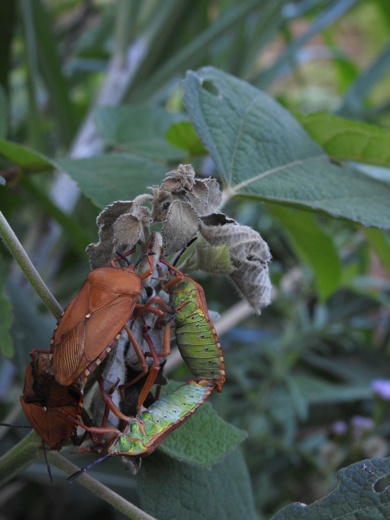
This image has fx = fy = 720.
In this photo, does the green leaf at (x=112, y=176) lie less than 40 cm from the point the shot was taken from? yep
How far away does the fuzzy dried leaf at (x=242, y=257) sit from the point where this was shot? 12.8 cm
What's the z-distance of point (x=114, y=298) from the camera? 11.9 cm
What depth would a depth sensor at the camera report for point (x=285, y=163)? 16.0 cm
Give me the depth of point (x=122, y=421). 12.5 cm
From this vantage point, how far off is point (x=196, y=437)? 13.6 cm
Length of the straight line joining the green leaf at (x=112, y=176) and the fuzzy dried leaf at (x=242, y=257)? 4.6 cm
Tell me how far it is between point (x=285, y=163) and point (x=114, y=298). 6.0 cm
